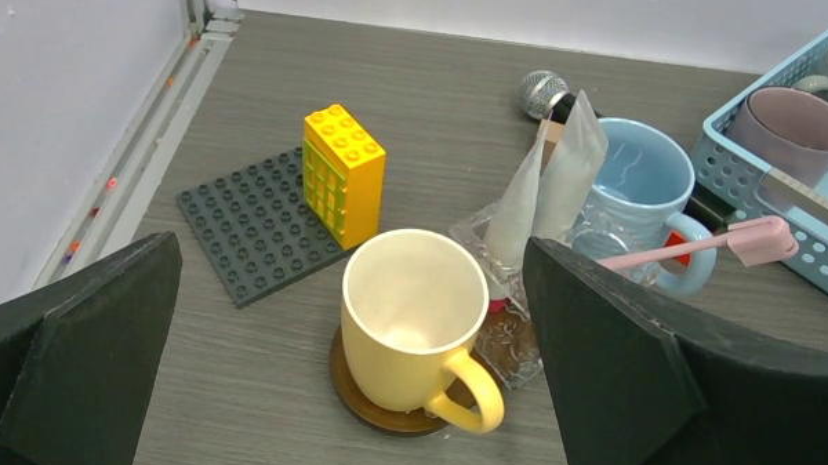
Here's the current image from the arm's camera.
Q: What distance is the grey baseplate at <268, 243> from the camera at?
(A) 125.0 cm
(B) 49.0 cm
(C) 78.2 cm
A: (B) 49.0 cm
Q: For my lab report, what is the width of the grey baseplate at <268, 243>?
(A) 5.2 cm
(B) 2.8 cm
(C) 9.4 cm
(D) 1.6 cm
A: (C) 9.4 cm
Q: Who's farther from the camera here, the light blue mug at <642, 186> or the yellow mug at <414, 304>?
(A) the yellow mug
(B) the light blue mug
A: (B) the light blue mug
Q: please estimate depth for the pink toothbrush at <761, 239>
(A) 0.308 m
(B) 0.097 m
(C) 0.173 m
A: (A) 0.308 m
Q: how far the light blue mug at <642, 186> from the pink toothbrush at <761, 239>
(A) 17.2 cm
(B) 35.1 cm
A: (A) 17.2 cm
